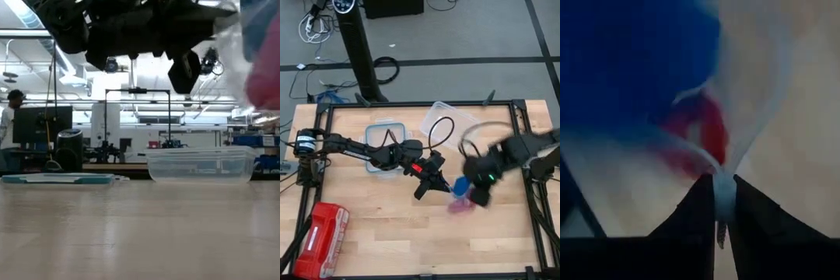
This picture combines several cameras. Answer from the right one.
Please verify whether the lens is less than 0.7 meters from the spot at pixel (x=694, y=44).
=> Yes.
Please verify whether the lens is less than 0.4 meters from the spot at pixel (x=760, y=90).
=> Yes.
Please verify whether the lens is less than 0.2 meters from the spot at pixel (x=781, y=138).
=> No.
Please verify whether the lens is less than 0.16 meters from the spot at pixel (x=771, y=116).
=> No.
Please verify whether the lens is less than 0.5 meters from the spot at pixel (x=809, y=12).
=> Yes.
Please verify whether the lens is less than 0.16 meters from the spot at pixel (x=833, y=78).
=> No.
